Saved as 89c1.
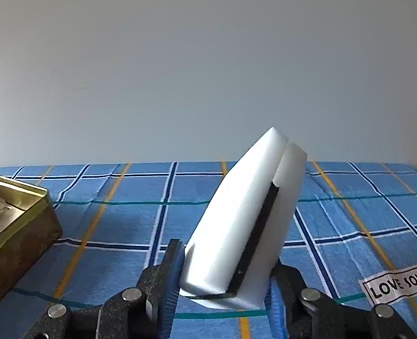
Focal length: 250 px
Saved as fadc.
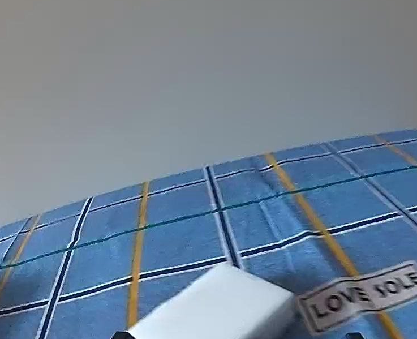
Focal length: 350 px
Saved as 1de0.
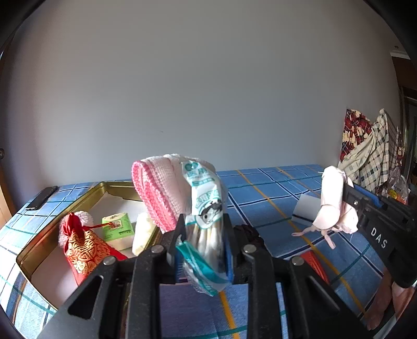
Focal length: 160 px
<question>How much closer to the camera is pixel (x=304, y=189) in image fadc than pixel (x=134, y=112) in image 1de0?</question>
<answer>2.4in</answer>
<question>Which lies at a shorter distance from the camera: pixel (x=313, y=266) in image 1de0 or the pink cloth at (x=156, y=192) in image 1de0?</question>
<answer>the pink cloth at (x=156, y=192) in image 1de0</answer>
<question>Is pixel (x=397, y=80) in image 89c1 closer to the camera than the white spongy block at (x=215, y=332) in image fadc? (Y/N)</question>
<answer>N</answer>
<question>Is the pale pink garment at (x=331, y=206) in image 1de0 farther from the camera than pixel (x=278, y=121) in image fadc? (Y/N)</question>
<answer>N</answer>
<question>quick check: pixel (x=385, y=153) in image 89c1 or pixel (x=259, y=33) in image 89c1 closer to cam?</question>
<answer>pixel (x=259, y=33) in image 89c1</answer>
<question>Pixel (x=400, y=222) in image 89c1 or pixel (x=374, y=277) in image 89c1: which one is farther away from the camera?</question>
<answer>pixel (x=400, y=222) in image 89c1</answer>
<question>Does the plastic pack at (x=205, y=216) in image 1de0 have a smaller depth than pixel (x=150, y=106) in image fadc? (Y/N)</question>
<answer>Y</answer>
